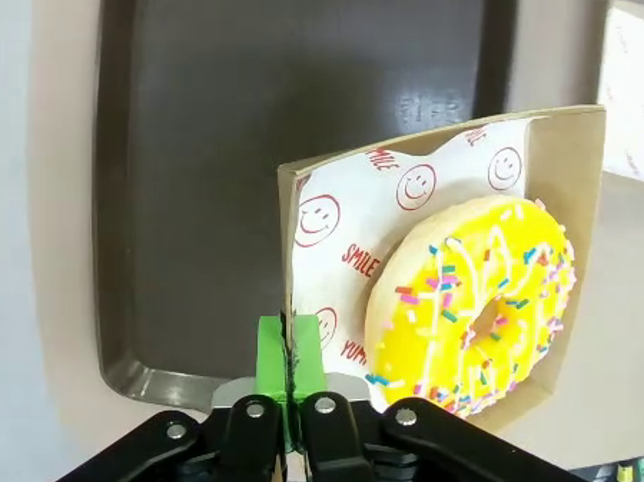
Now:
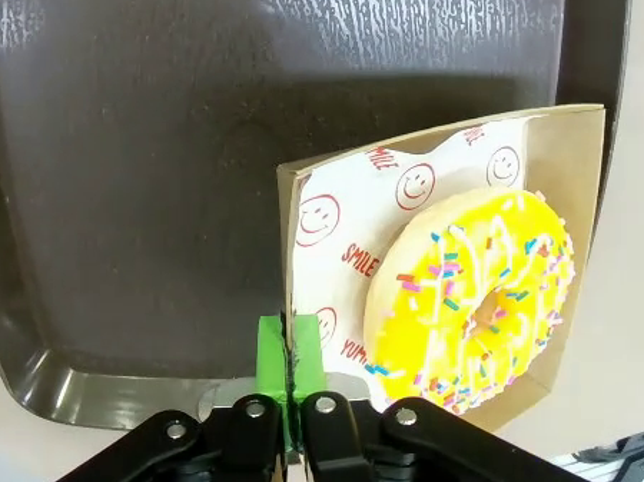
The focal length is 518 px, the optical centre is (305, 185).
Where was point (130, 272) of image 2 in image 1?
[193, 306]
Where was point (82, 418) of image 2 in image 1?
[144, 394]
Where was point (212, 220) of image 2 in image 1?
[245, 282]
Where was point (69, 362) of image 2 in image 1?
[144, 360]
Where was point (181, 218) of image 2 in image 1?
[228, 278]
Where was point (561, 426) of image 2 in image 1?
hidden
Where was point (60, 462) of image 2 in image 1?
[110, 434]
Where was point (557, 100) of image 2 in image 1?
hidden
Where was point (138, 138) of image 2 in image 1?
[211, 231]
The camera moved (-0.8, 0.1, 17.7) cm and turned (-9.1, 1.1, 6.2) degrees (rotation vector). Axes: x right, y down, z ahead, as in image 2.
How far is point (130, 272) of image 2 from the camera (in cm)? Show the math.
Match in image 1: (193, 306)
Lens distortion: too large to triangulate
Estimated depth ≈ 22.9 cm
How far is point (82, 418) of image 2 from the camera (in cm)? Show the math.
Match in image 1: (144, 394)
Lens distortion: too large to triangulate
Estimated depth ≈ 23.5 cm
